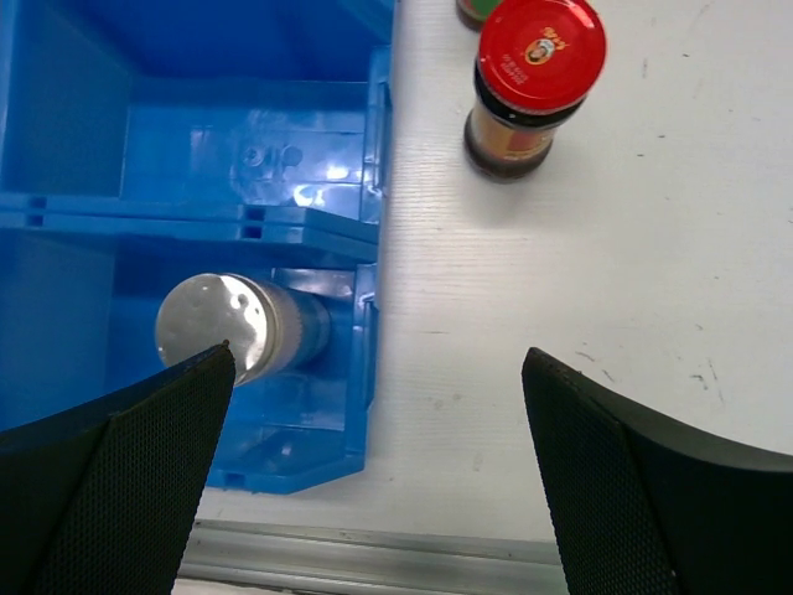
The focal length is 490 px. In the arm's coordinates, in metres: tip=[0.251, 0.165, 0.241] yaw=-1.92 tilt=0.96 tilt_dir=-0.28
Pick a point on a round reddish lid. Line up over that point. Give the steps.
Round reddish lid: pixel (540, 46)
Where the gripper would land: (415, 347)
Gap right in the image ≈ 0.071 m
Gap up in the image ≈ 0.158 m
Image right, in the arm's axes = (cos(yaw), sin(yaw)) = (cos(-1.92), sin(-1.92)) = (-0.342, -0.940)
Image up, in the arm's axes = (-sin(yaw), cos(yaw)) = (0.940, -0.342)
Move = gap right × image right + gap up × image up = 0.071 × (-0.342, -0.940) + 0.158 × (0.940, -0.342) = (0.124, -0.121) m
New position = tip + move = (0.251, 0.165) + (0.124, -0.121) = (0.375, 0.044) m
Distance to move = √(0.124² + (-0.121)²) = 0.173 m
Lined up before the move (within 0.02 m)? 0.173 ≥ 0.02, so no
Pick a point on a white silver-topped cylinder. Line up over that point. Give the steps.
White silver-topped cylinder: pixel (276, 327)
Where the gripper would land: (415, 347)
Gap right in the image ≈ -0.061 m
Gap up in the image ≈ 0.011 m
Image right, in the arm's axes = (cos(yaw), sin(yaw)) = (cos(-1.92), sin(-1.92)) = (-0.342, -0.940)
Image up, in the arm's axes = (-sin(yaw), cos(yaw)) = (0.940, -0.342)
Move = gap right × image right + gap up × image up = -0.061 × (-0.342, -0.940) + 0.011 × (0.940, -0.342) = (0.031, 0.054) m
New position = tip + move = (0.251, 0.165) + (0.031, 0.054) = (0.282, 0.219) m
Distance to move = √(0.031² + 0.054²) = 0.062 m
Lined up before the move (within 0.02 m)? 0.062 ≥ 0.02, so no
